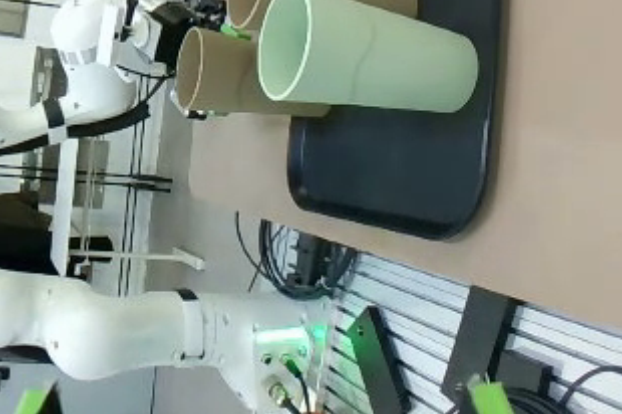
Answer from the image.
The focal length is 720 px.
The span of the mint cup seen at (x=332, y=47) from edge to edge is 2.9 in.
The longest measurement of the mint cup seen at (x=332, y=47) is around 6.9 in.
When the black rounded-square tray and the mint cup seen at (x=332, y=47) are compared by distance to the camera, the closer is the mint cup.
